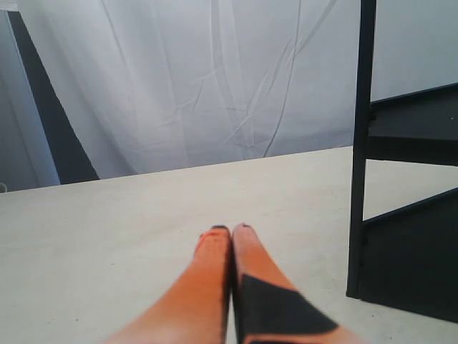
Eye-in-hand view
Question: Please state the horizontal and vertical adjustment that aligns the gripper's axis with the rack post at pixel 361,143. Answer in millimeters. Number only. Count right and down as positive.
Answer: 113, 24

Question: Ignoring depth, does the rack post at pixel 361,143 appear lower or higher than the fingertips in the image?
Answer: higher

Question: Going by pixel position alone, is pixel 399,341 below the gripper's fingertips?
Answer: yes

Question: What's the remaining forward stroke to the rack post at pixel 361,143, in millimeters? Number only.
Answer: 186

